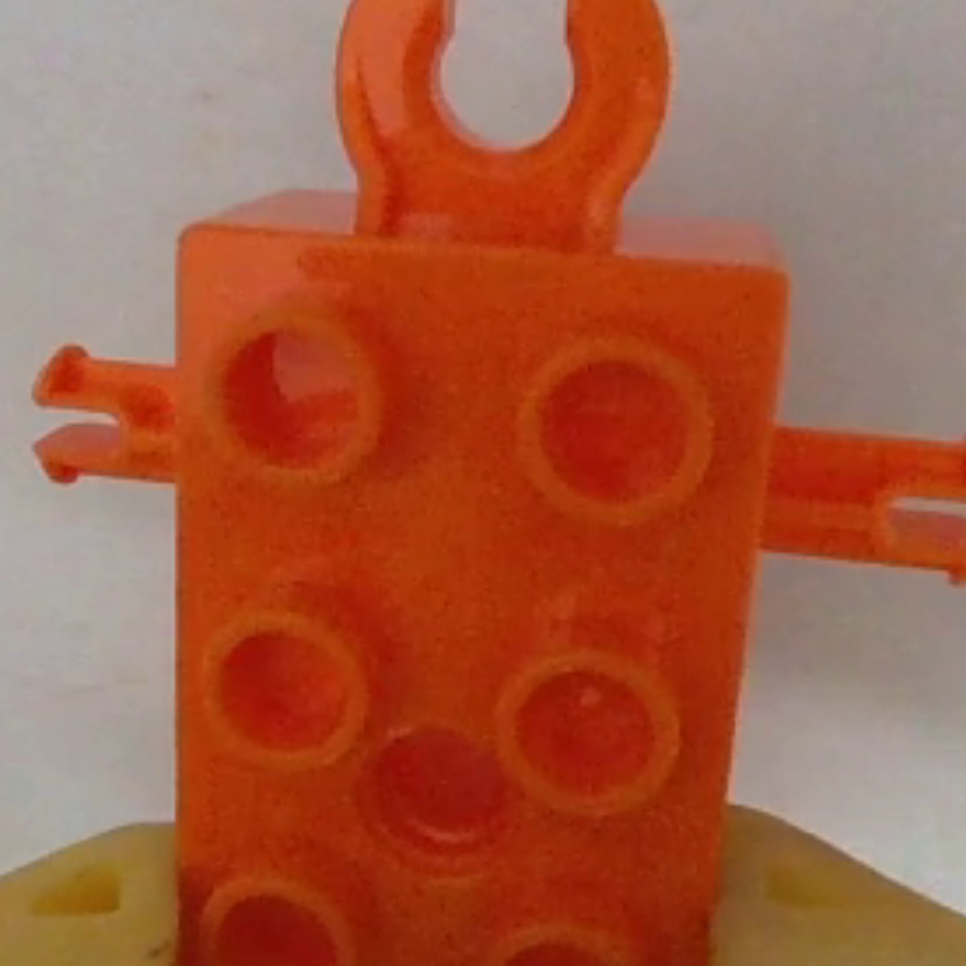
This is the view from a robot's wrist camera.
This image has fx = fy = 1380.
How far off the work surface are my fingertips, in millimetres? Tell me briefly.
The drop is 37 millimeters.

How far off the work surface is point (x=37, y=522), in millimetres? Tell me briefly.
Its height is 0 millimeters.

